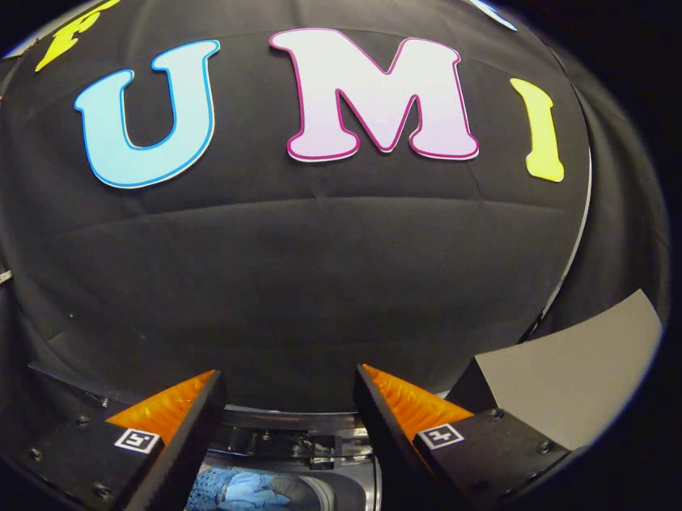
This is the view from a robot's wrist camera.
Find the black booth wall and give the pixel. (Use 'n/a' if it's out of view.)
=> (285, 291)
depth of point (167, 116)
A rough figure will do.
=> 35 centimetres.
I want to know how far point (331, 399) is from point (235, 137). A rough figure will do.
=> 94 centimetres.
